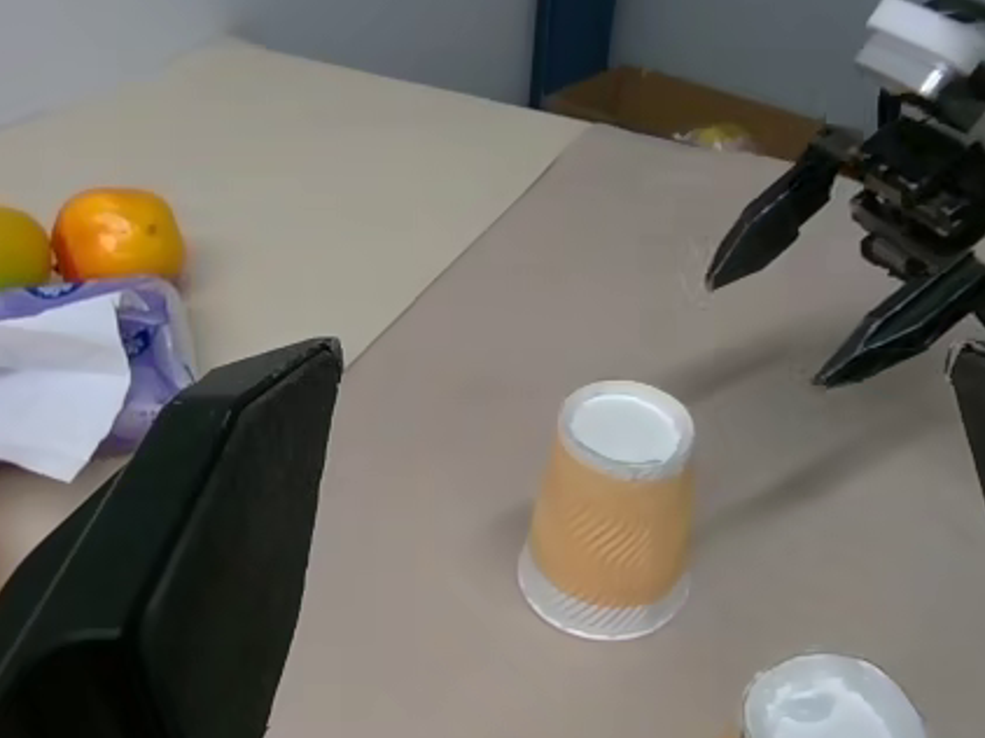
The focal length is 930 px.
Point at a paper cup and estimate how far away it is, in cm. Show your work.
Pixel: (603, 566)
Opposite edges: (600, 639), (611, 382)
Span in pixels = sqrt((611 - 600)^2 + (639 - 382)^2) = 257 px
True span ≈ 9.9 cm
Distance = focal length * true span / span in pixels = 930 * 9.9 / 257 = 35.8 cm
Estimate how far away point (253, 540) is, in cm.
7.6
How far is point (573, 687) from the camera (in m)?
0.339
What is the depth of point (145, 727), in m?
0.061
